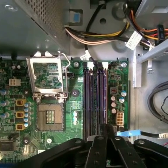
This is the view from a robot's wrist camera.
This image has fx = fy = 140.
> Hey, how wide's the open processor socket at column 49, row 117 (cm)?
4.0 cm
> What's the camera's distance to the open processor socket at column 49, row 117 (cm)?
21.1 cm
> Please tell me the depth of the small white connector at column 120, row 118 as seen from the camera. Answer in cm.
20.0 cm
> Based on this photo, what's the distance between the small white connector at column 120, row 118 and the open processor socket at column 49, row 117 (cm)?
10.8 cm
